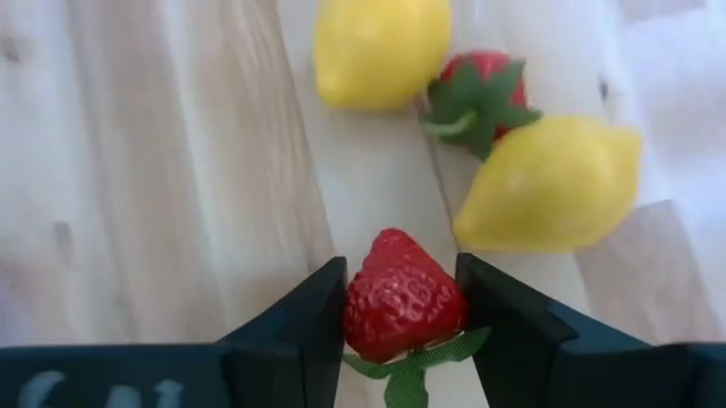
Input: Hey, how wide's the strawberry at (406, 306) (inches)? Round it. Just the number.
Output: 1
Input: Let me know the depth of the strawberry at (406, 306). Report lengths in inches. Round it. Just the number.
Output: 3
